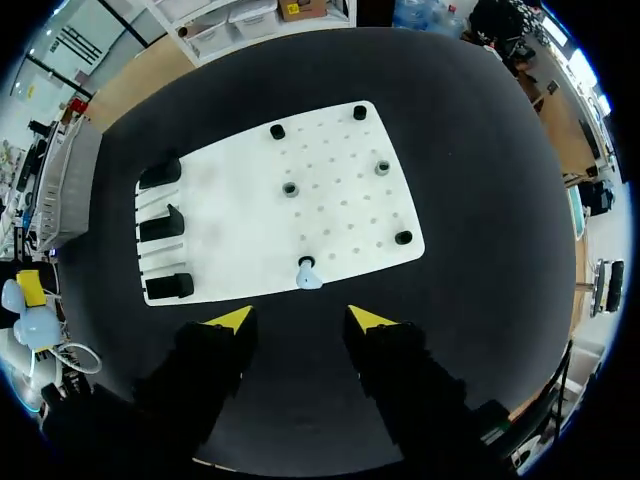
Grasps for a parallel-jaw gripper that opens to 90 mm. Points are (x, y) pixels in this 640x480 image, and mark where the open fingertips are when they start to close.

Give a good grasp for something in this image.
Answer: [[172, 284], [215, 279]]

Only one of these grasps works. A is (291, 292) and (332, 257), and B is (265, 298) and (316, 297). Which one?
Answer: A

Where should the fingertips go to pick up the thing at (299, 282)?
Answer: [[286, 274], [336, 266]]

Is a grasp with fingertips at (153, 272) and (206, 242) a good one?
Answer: No

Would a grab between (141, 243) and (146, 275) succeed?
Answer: No

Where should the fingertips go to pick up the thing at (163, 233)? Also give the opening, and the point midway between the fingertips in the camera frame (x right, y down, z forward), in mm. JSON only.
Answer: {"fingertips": [[146, 245], [196, 208]], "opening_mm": 82, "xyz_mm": [-141, -5, 182]}

